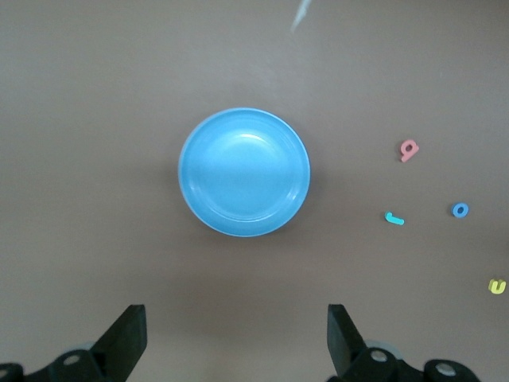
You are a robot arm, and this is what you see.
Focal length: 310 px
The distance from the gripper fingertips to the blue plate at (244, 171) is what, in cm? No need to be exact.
Roughly 33 centimetres.
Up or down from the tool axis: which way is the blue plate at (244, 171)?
Up.
